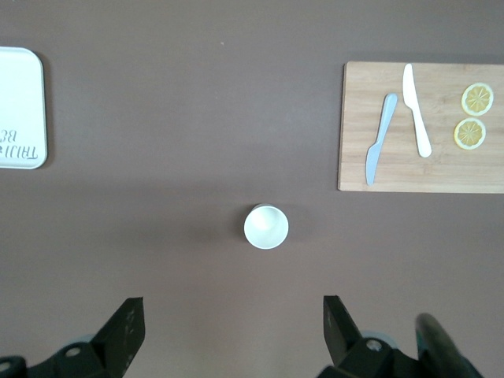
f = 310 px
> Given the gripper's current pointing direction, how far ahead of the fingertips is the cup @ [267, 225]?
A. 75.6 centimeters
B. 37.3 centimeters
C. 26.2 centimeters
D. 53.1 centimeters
B
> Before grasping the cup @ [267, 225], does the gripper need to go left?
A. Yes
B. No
B
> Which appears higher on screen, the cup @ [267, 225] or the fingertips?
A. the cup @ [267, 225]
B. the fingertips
A
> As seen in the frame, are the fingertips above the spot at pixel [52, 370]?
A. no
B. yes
B
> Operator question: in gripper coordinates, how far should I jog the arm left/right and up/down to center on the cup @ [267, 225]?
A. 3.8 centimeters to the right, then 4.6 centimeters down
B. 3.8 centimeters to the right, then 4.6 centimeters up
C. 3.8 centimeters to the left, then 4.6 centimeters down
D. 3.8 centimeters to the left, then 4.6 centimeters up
A
